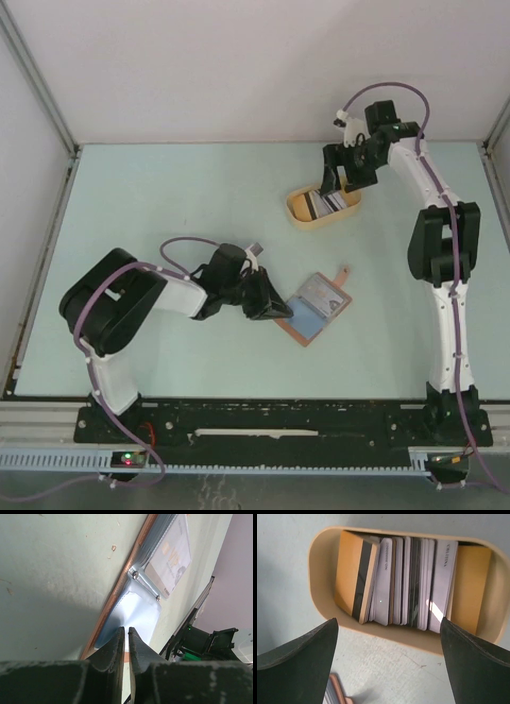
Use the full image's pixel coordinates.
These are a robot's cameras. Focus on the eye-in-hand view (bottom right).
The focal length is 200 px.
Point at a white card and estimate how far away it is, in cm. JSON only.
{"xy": [442, 577], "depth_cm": 17.3}
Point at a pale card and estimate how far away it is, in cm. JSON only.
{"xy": [383, 577], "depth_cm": 18.8}
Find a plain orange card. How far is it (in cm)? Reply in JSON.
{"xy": [470, 586], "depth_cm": 17.0}
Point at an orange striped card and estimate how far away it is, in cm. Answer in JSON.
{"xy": [352, 577], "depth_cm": 20.5}
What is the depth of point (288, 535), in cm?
26.2
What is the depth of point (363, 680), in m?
0.282
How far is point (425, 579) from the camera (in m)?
0.179
